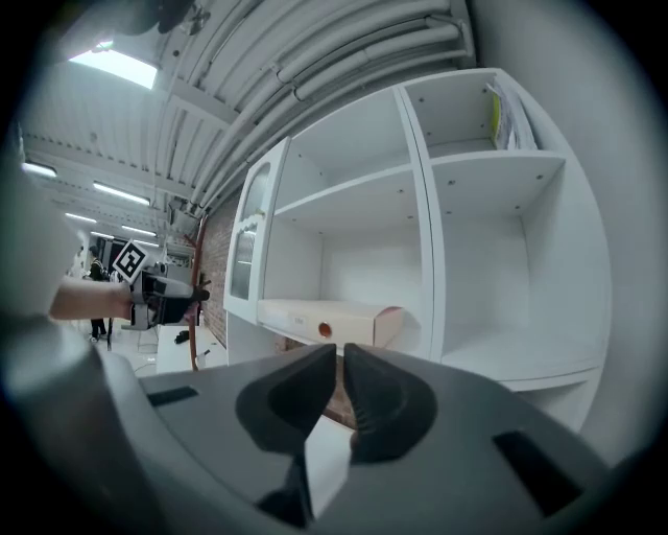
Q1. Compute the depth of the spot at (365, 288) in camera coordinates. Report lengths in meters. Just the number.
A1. 0.502

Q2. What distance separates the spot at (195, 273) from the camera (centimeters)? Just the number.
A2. 65.7

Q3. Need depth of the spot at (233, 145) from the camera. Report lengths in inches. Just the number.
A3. 47.9

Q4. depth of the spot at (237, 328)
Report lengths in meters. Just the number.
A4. 0.581

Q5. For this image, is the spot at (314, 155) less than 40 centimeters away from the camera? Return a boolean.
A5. False

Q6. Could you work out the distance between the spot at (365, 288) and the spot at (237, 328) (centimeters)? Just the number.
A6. 55.8

